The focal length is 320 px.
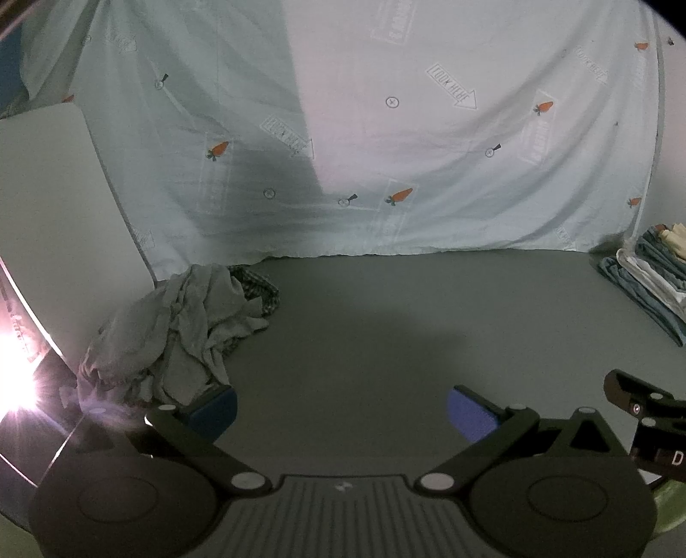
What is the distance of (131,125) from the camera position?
1.933ft

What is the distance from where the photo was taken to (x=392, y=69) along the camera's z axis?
0.551m

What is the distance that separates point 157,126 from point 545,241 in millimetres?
1099

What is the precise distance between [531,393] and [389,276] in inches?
16.15

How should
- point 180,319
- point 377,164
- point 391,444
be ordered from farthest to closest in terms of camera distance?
1. point 377,164
2. point 180,319
3. point 391,444

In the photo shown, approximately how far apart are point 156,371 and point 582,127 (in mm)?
1137

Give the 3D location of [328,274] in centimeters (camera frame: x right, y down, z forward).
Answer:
(-3.3, -8.3, 75.3)

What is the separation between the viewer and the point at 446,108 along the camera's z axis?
1.967 feet

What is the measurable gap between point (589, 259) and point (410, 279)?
61.0cm

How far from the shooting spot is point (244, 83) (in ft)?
1.859

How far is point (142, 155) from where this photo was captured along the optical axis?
0.644 m

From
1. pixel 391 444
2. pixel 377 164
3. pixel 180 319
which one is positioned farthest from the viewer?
pixel 377 164

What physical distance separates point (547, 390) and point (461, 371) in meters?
0.158

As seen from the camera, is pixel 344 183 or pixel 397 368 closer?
pixel 397 368

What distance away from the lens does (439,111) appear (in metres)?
0.605

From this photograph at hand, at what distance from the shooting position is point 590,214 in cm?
72.2

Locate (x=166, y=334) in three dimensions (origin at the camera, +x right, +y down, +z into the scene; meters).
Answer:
(-0.317, 0.043, 0.513)

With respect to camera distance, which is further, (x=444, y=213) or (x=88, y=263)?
(x=444, y=213)

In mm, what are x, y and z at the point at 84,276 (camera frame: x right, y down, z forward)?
(-567, -74, 530)

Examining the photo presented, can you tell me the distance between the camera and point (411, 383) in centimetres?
48.7

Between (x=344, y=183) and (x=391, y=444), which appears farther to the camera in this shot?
(x=344, y=183)

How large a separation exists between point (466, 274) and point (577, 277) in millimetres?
337

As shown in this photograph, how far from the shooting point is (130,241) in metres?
0.684
